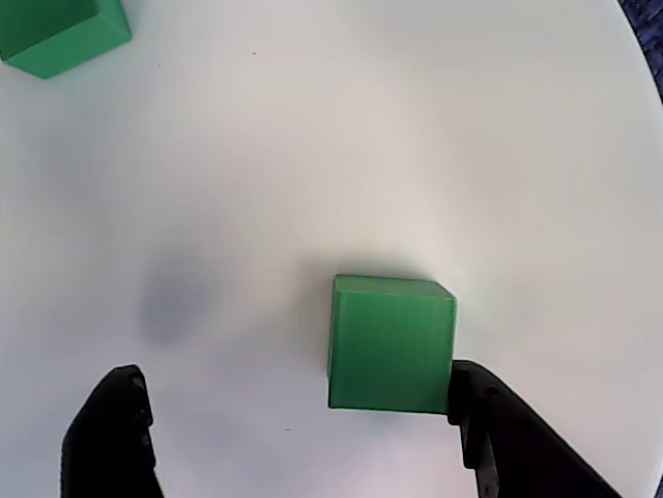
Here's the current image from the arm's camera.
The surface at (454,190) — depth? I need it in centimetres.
Approx. 11.3 cm.
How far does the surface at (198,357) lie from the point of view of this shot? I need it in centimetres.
Approx. 10.8 cm.
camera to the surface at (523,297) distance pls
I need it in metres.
Approx. 0.115 m.
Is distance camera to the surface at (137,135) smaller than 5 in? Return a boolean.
True
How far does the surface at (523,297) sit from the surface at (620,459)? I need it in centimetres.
Approx. 5.2 cm.
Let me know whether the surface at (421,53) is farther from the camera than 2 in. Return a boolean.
True
